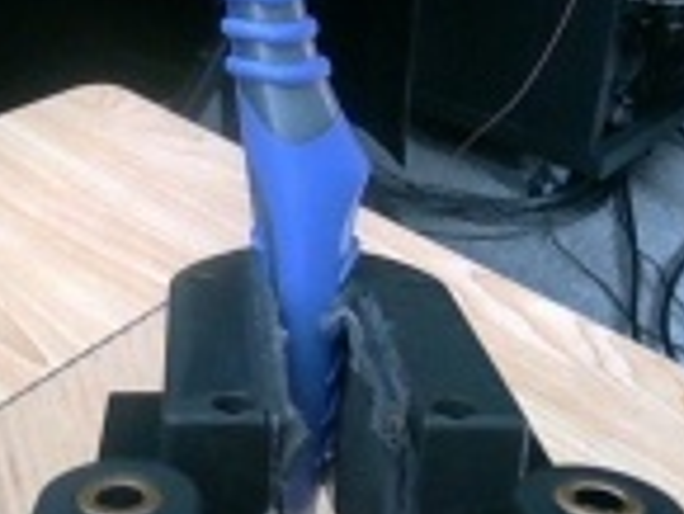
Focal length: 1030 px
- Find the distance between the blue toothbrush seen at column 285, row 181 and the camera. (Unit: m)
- 0.097 m
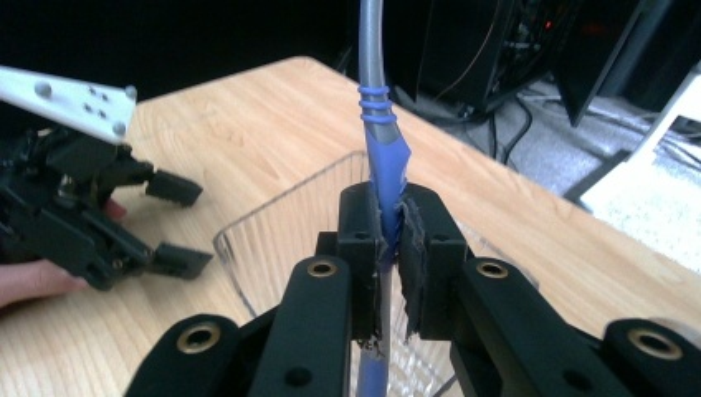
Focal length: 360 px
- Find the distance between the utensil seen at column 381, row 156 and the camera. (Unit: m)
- 0.094 m
